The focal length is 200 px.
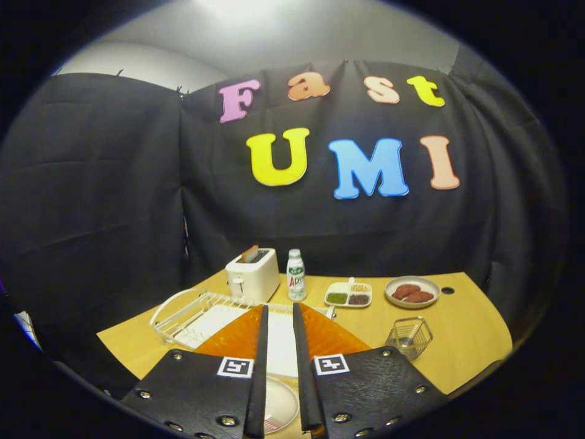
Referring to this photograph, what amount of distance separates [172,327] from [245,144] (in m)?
0.982

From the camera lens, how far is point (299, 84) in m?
0.846

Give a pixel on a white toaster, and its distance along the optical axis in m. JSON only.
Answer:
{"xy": [251, 276], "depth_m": 0.558}

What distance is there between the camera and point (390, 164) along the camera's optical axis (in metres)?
0.802

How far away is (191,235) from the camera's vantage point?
1082 millimetres

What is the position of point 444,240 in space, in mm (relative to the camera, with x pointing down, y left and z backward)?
(105, -740, -754)

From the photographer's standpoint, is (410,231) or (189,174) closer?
(410,231)

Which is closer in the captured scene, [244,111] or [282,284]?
[282,284]

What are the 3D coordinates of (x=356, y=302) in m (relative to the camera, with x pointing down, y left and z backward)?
(0.292, -0.204, -0.547)

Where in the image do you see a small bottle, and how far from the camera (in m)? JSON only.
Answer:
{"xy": [295, 274], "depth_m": 0.589}

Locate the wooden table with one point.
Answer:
(463, 329)

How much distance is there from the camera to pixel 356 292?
611mm

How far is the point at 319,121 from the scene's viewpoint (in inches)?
33.70

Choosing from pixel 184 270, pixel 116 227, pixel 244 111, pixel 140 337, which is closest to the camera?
pixel 140 337

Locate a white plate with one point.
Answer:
(280, 402)

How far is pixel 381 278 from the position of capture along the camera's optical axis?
71.7 centimetres

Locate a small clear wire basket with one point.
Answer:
(409, 336)

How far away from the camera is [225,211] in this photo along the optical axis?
101.2cm

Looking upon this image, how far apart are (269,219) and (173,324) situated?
0.676 m

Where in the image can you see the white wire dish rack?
[187, 311]

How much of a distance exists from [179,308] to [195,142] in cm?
103.2

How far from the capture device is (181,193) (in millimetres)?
1041

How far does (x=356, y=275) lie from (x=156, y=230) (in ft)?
3.479
